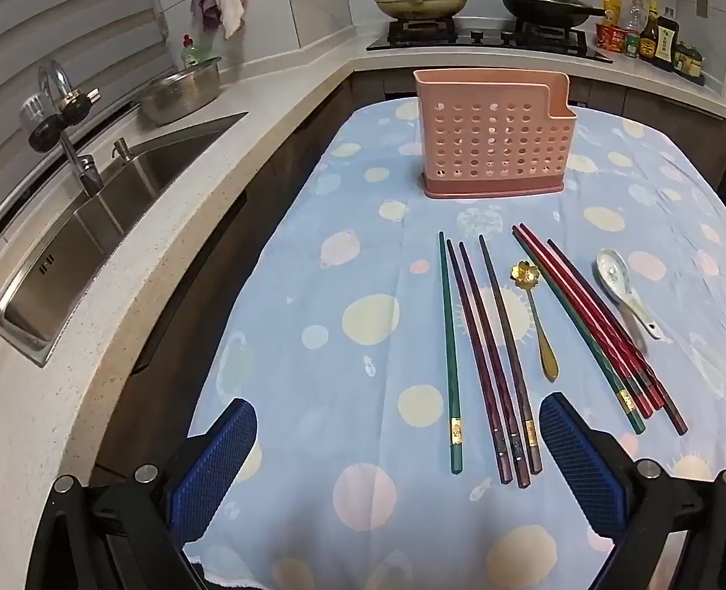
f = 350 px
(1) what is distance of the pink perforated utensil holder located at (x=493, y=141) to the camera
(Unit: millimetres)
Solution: About 335 millimetres
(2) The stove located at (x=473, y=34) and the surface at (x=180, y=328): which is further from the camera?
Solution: The stove located at (x=473, y=34)
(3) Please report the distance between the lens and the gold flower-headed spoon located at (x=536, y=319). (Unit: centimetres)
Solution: About 27 centimetres
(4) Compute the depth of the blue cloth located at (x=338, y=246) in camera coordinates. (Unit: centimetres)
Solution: About 37 centimetres
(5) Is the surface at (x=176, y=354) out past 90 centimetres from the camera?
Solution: No
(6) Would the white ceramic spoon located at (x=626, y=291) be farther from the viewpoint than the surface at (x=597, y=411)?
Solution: Yes
